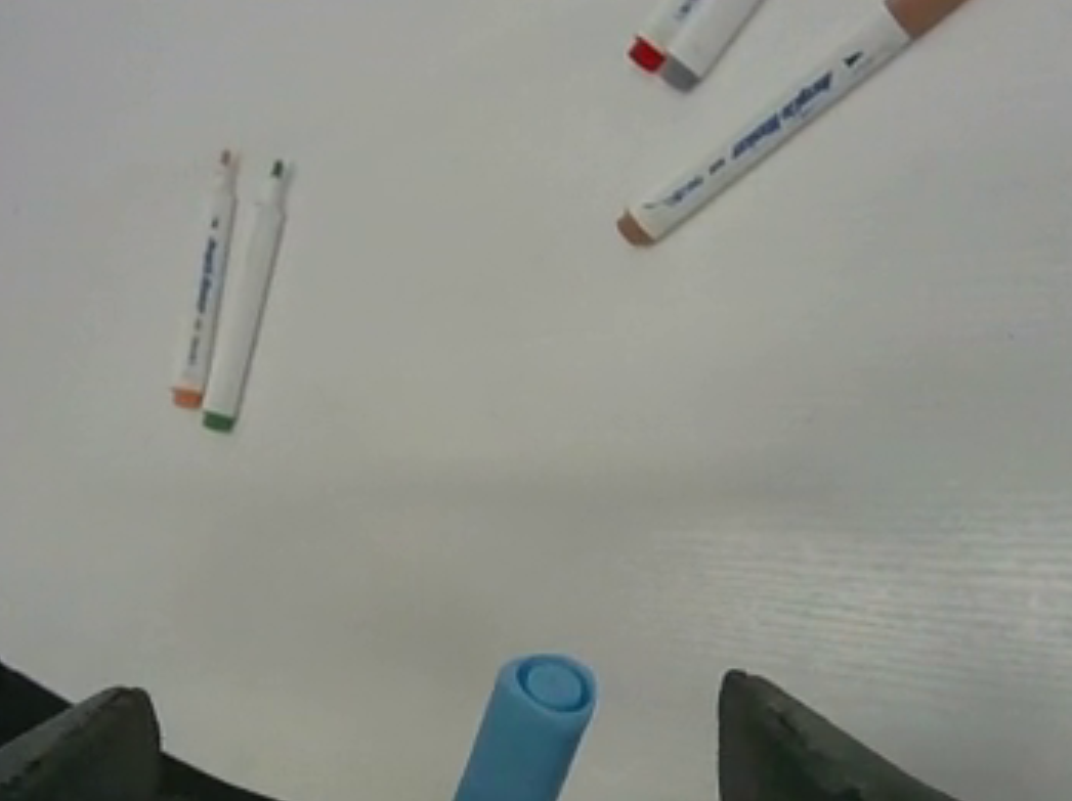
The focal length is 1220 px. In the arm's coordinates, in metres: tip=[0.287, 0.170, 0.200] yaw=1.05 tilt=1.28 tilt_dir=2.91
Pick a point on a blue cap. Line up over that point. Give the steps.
Blue cap: pixel (536, 719)
Where the gripper would land: (993, 794)
Error right in the picture ≈ 0.013 m (measured parallel to the ground, though from here the point appears left of the landing spot)
Error up in the picture ≈ -0.002 m
Picture right, in the arm's axes = (cos(yaw), sin(yaw)) = (cos(1.05), sin(1.05)) = (0.498, 0.867)
Picture up, in the arm's axes = (-sin(yaw), cos(yaw)) = (-0.867, 0.498)
Move = error right · picture right + error up · picture up = 0.013 · (0.498, 0.867) + (-0.002) · (-0.867, 0.498) = (0.008, 0.010) m
Goal = tip + move = (0.287, 0.170) + (0.008, 0.010) = (0.295, 0.180) m
Distance to move = √(0.008² + 0.010²) = 0.013 m
Lined up already (within 0.02 m)? 0.013 < 0.02, so yes
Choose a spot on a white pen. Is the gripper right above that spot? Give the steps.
White pen: pixel (268, 213)
Where the gripper would land: (993, 794)
Error right in the picture ≈ -0.253 m
Error up in the picture ≈ 0.252 m
Picture right, in the arm's axes = (cos(yaw), sin(yaw)) = (cos(1.05), sin(1.05)) = (0.498, 0.867)
Picture up, in the arm's axes = (-sin(yaw), cos(yaw)) = (-0.867, 0.498)
Move = error right · picture right + error up · picture up = -0.253 · (0.498, 0.867) + 0.252 · (-0.867, 0.498) = (-0.344, -0.094) m
Goal = tip + move = (0.287, 0.170) + (-0.344, -0.094) = (-0.057, 0.076) m
Distance to move = √((-0.344)² + (-0.094)²) = 0.357 m
Lined up (within 0.02 m)? 0.357 ≥ 0.02, so no
